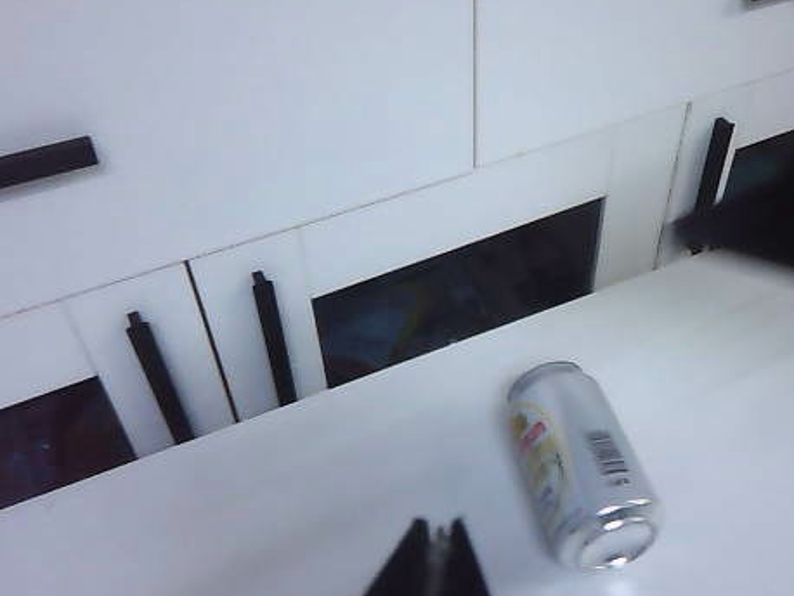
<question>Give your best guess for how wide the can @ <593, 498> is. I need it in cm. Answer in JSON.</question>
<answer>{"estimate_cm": 6.5}</answer>
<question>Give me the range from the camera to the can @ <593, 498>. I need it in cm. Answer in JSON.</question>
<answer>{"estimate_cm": 43.1}</answer>
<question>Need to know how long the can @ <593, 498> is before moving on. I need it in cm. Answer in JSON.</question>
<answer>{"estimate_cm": 12.3}</answer>
